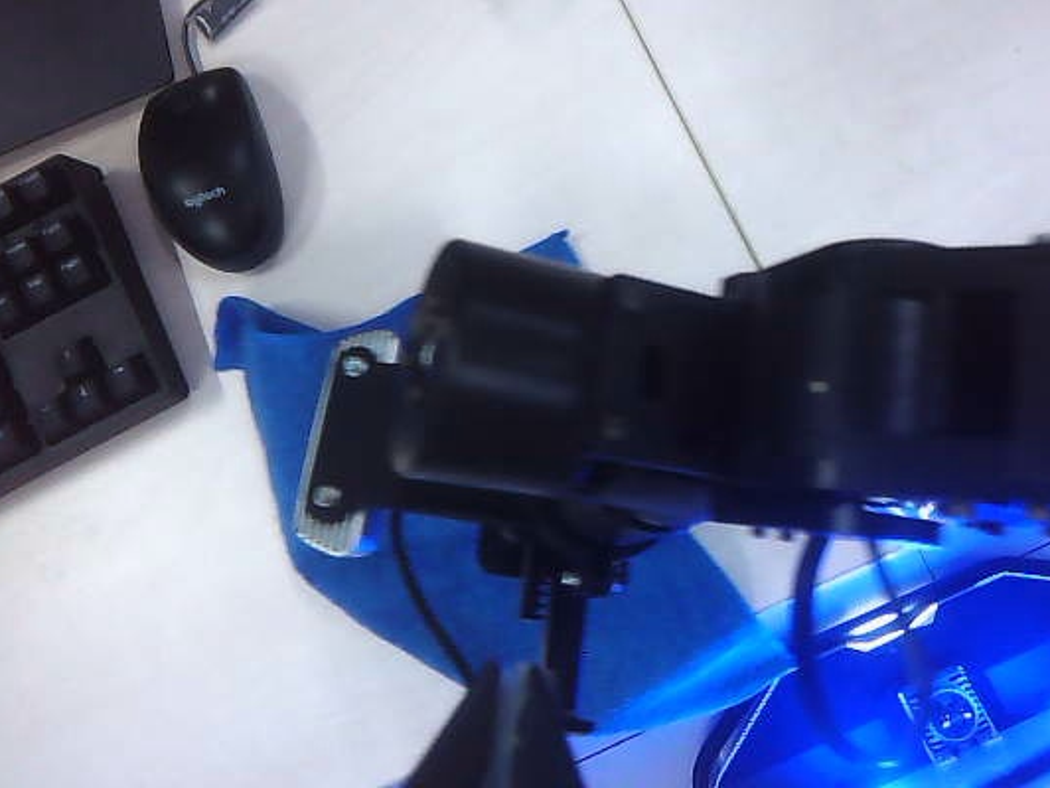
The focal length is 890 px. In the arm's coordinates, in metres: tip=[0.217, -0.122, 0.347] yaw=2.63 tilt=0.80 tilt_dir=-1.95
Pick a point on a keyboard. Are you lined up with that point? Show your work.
Keyboard: at (40, 336)
Spot straight below the gripper: (671, 604)
Error right in the image: about -0.299 m
Error up in the image: about 0.116 m
Image right, in the arm's axes = (cos(yaw), sin(yaw)) = (cos(2.63), sin(2.63)) = (-0.872, 0.490)
Image up, in the arm's axes = (-sin(yaw), cos(yaw)) = (-0.490, -0.872)
Move = error right * image right + error up * image up = -0.299 * (-0.872, 0.490) + 0.116 * (-0.490, -0.872) = (0.204, -0.248) m
Target = tip + move = (0.217, -0.122) + (0.204, -0.248) = (0.421, -0.370) m
Distance to move = sqrt(0.204^2 + (-0.248)^2) = 0.321 m
Lined up (within 0.02 m)? 0.321 >= 0.02, so no
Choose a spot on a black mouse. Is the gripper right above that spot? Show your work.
Black mouse: at (214, 194)
Spot straight below the gripper: (671, 604)
Error right in the image: about -0.219 m
Error up in the image: about 0.186 m
Image right, in the arm's axes = (cos(yaw), sin(yaw)) = (cos(2.63), sin(2.63)) = (-0.872, 0.490)
Image up, in the arm's axes = (-sin(yaw), cos(yaw)) = (-0.490, -0.872)
Move = error right * image right + error up * image up = -0.219 * (-0.872, 0.490) + 0.186 * (-0.490, -0.872) = (0.100, -0.270) m
Target = tip + move = (0.217, -0.122) + (0.100, -0.270) = (0.317, -0.392) m
Distance to move = sqrt(0.100^2 + (-0.270)^2) = 0.288 m
Lined up (within 0.02 m)? 0.288 >= 0.02, so no
